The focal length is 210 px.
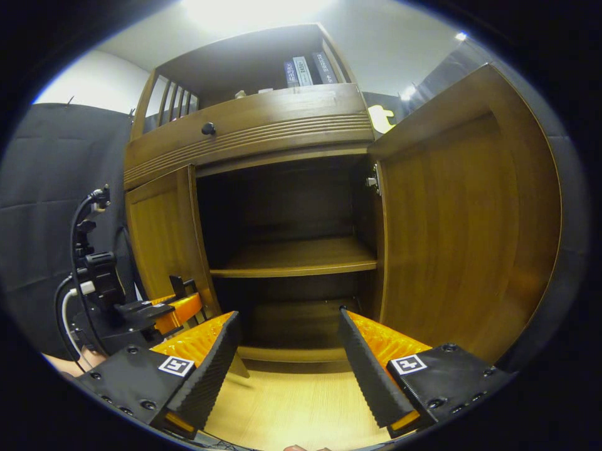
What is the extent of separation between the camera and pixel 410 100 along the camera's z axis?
3.037 feet

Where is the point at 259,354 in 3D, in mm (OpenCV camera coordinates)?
(-108, 400, 437)

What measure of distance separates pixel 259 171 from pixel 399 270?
13.40 inches

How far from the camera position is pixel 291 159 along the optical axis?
317mm

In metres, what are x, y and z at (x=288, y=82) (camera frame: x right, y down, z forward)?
(-0.027, -0.438, 0.413)

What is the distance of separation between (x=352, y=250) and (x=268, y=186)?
409 millimetres

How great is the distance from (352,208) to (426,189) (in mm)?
493

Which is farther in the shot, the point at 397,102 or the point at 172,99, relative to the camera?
the point at 397,102

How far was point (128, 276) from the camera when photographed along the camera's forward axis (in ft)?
2.69

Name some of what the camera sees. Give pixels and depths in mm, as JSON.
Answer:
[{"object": "round knob", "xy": [207, 129], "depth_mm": 295}, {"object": "wooden shelf", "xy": [293, 256], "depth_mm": 437}]

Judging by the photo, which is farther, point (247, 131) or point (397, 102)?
point (397, 102)

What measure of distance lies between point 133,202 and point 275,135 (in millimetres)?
362

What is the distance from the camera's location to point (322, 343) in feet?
1.53

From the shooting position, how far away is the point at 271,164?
0.34 meters

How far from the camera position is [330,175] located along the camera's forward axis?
662 mm

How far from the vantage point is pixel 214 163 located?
32.3 centimetres

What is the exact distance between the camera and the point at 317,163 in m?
0.39

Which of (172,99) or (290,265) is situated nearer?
(290,265)
